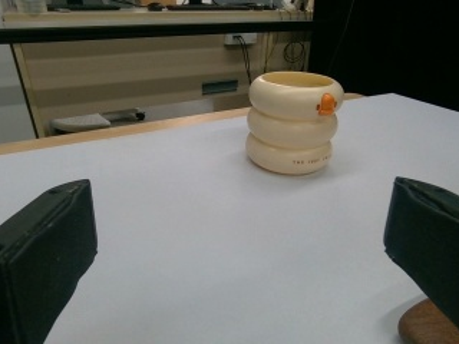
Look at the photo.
<question>For a two-finger grasp, how wide is the cup near (x=293, y=121)?
[a] 33 cm
[b] 10 cm
[c] 61 cm
[d] 18 cm</question>
<answer>b</answer>
